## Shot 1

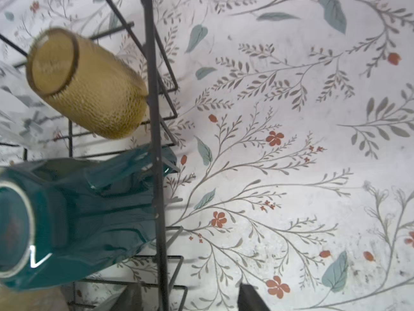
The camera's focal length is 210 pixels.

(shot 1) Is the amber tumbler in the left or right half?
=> left
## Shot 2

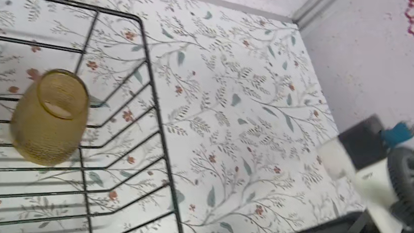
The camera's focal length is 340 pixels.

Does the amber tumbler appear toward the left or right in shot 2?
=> left
